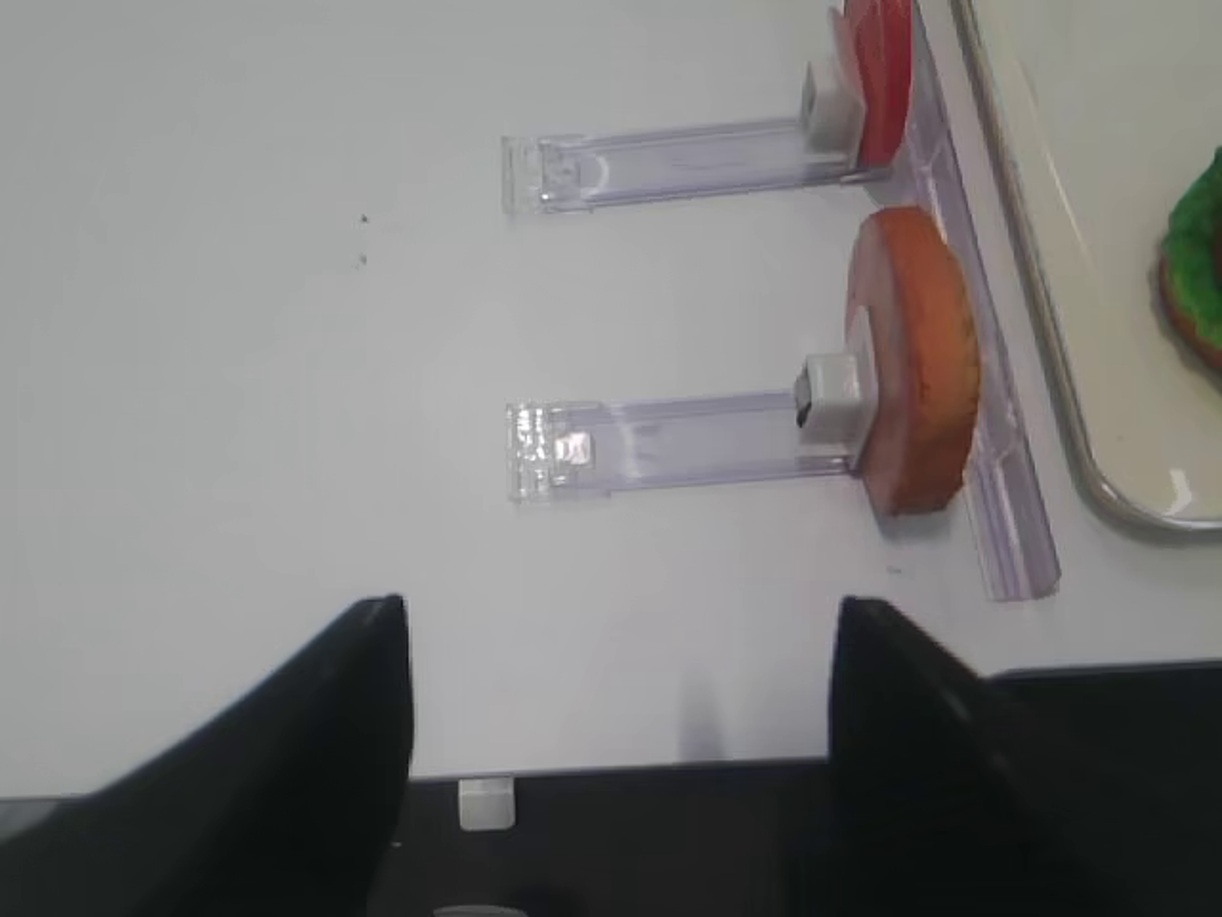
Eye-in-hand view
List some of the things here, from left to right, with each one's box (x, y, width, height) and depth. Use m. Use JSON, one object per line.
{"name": "clear plastic rail", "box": [502, 118, 376, 96], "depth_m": 0.402}
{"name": "clear plastic rail", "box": [506, 19, 554, 583], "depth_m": 0.352}
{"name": "red toy tomato slice", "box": [844, 0, 69, 166], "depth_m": 0.325}
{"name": "brown toy patty", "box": [846, 206, 135, 310], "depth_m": 0.257}

